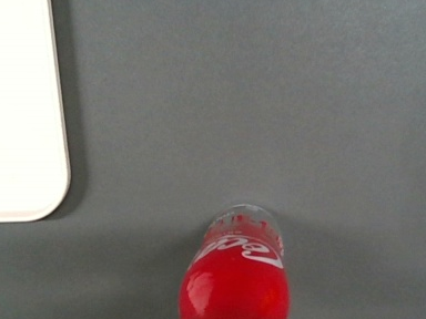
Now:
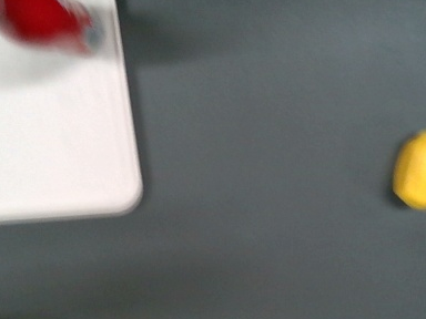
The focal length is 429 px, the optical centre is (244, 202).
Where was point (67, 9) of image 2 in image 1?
out of view
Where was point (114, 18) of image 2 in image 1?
out of view
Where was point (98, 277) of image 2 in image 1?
out of view
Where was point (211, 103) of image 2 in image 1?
[189, 45]
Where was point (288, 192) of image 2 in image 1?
[311, 200]
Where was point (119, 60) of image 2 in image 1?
out of view
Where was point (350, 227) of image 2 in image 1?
[408, 263]
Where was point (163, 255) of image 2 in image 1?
[103, 293]
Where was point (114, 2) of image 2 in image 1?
out of view
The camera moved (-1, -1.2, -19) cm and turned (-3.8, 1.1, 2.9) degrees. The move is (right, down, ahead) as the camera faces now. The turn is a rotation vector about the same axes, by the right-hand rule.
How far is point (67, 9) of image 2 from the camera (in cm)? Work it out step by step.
Same point in image 1: out of view, so can't triangulate
Depth: about 35.0 cm
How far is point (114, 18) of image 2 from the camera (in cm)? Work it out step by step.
Same point in image 1: out of view, so can't triangulate
Depth: about 43.1 cm
